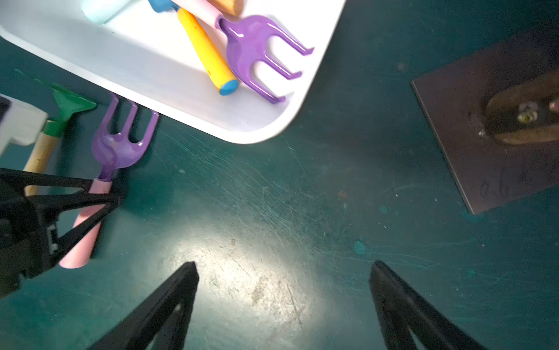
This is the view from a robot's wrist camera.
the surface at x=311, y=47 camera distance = 23.1 centimeters.
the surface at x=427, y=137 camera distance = 21.1 centimeters.
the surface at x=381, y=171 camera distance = 21.5 centimeters.
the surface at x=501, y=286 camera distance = 19.4 centimeters.
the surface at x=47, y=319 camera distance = 25.7 centimeters.
